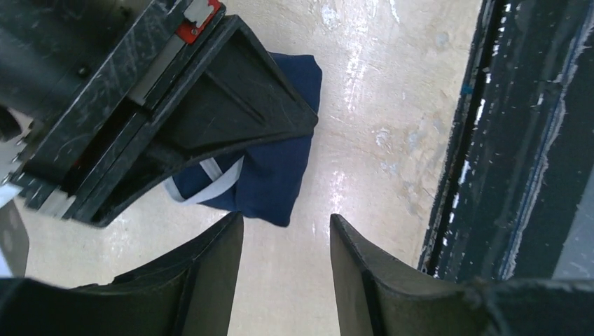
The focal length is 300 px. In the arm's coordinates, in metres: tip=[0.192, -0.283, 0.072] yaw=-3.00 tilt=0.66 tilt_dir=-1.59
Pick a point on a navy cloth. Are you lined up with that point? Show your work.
Navy cloth: pixel (263, 195)
Where the gripper would land if lowered straight down: (281, 200)
Gap right in the image: about -0.012 m
Gap up in the image: about 0.003 m
Image right, in the arm's axes = (cos(yaw), sin(yaw)) = (cos(-3.00), sin(-3.00)) = (-0.990, -0.141)
Image up, in the arm's axes = (-sin(yaw), cos(yaw)) = (0.141, -0.990)
Move = gap right * image right + gap up * image up = -0.012 * (-0.990, -0.141) + 0.003 * (0.141, -0.990) = (0.012, -0.001) m
New position = tip + move = (0.192, -0.283) + (0.012, -0.001) = (0.204, -0.284) m
Length of the move = sqrt(0.012^2 + (-0.001)^2) = 0.012 m
Lined up (within 0.02 m)? 0.012 < 0.02, so yes
